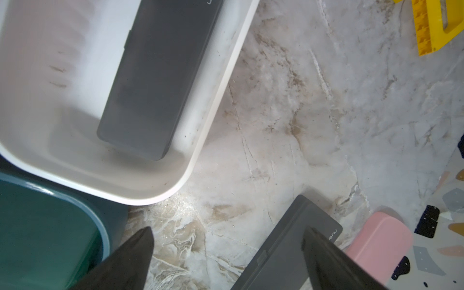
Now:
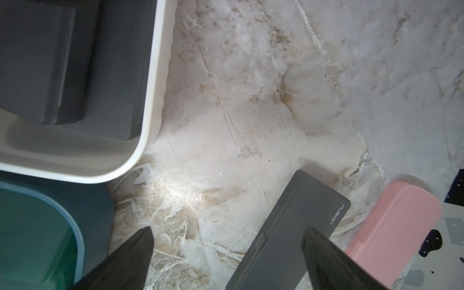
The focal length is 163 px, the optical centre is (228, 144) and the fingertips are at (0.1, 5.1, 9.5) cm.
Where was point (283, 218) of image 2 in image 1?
[285, 238]
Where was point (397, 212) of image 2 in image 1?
[378, 239]
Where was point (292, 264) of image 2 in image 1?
[289, 280]
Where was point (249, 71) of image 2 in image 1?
[268, 105]
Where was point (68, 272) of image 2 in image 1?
[82, 275]
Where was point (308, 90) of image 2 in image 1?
[314, 127]
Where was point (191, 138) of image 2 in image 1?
[210, 157]
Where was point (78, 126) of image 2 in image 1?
[115, 140]
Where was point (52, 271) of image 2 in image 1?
[73, 275]
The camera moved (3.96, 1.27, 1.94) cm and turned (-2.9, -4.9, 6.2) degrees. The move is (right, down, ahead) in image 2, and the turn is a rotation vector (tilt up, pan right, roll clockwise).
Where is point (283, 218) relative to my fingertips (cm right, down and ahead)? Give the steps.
In image 1: (285, 238)
Lens distortion: small
Without the rotation = (285, 238) rotated by (2.9, 4.9, -6.2) degrees = (309, 223)
Parallax in x = 309 - 283 = 26 px
Pixels from centre = 309 - 228 = 81 px
Depth = (focal length * move right - pixels from centre * move ahead) / parallax = (163 * 3.96 - 81 * 1.94) / 26 = (645.48 - 157.14) / 26 = 488.34 / 26 = 18.8 cm
Right of the camera: about 6.3 cm
Down from the camera: about 8.1 cm
From the fingertips = (right, down, depth) - fingertips = (6.3, 8.1, 18.8) - (0.1, 5.1, 9.5) = (6.2, 3.0, 9.3) cm
Between the fingers? no
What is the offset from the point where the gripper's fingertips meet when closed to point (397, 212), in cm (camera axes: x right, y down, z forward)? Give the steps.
In image 1: (378, 239)
Lens distortion: small
Without the rotation = (378, 239) rotated by (2.9, 4.9, -6.2) degrees = (411, 218)
Parallax in x = 411 - 397 = 14 px
Pixels from centre = 411 - 228 = 183 px
Depth = (focal length * move right - pixels from centre * move ahead) / parallax = (163 * 3.96 - 183 * 1.94) / 14 = (645.48 - 355.02) / 14 = 290.46 / 14 = 20.7 cm
Right of the camera: about 21.5 cm
Down from the camera: about 8.2 cm
From the fingertips = (right, down, depth) - fingertips = (21.5, 8.2, 20.7) - (0.1, 5.1, 9.5) = (21.4, 3.1, 11.2) cm
Between the fingers? no
